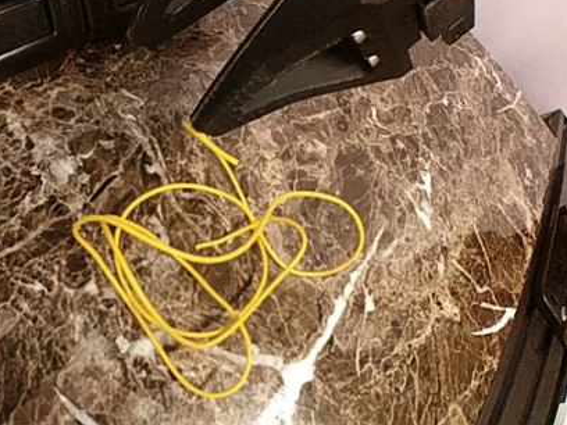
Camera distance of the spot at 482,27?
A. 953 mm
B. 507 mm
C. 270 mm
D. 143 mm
B
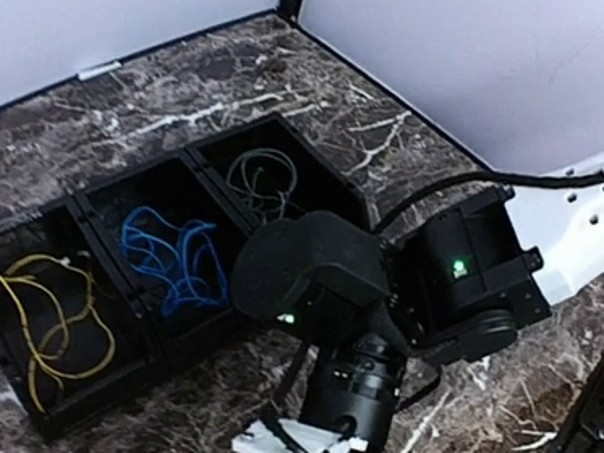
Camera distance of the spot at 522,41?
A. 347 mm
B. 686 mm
B
